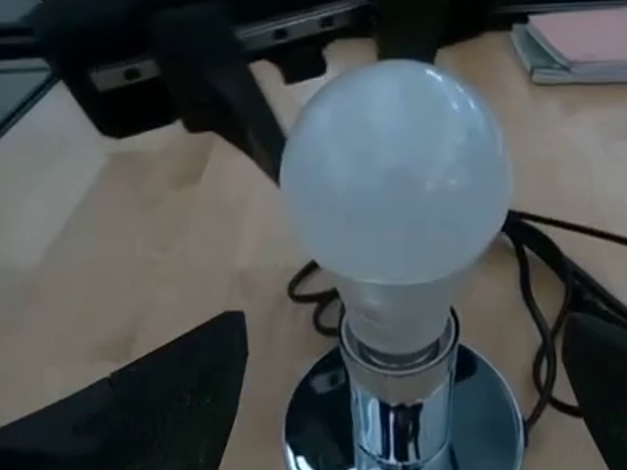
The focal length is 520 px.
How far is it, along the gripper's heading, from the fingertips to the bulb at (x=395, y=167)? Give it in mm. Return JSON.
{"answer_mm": 13}
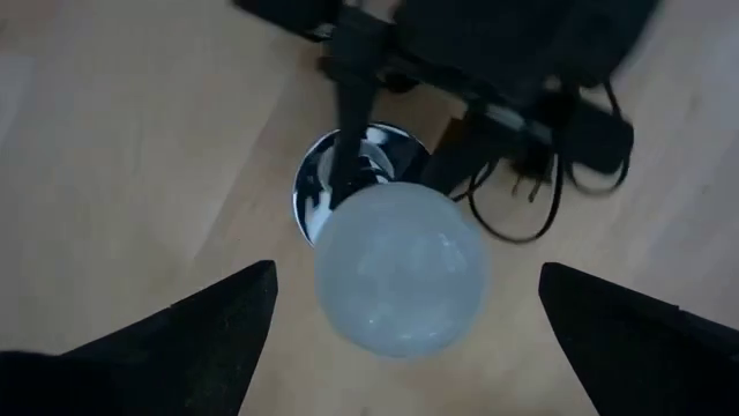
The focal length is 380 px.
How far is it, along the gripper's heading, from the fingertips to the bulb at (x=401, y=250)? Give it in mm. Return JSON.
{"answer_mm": 26}
